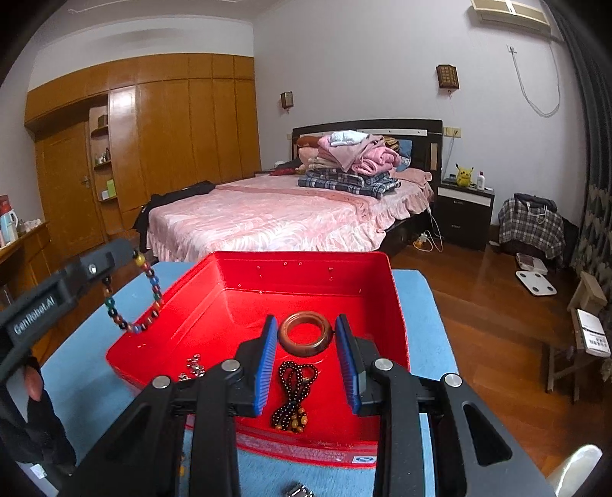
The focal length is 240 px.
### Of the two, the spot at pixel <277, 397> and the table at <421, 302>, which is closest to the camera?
spot at pixel <277, 397>

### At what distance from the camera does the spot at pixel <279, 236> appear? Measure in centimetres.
76.8

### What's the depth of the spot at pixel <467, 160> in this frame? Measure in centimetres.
157.7

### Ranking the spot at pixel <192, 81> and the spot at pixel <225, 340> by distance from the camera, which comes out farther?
spot at pixel <192, 81>

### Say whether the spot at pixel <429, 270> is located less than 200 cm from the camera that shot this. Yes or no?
yes

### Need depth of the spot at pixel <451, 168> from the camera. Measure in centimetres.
171.5

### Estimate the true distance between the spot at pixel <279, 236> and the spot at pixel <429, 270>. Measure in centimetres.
102.3

